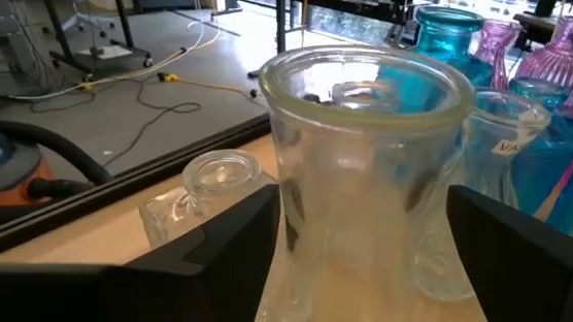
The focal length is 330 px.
Distance from the fingertips to the ribbed pink vase located at <566, 63>: 23.4 cm.
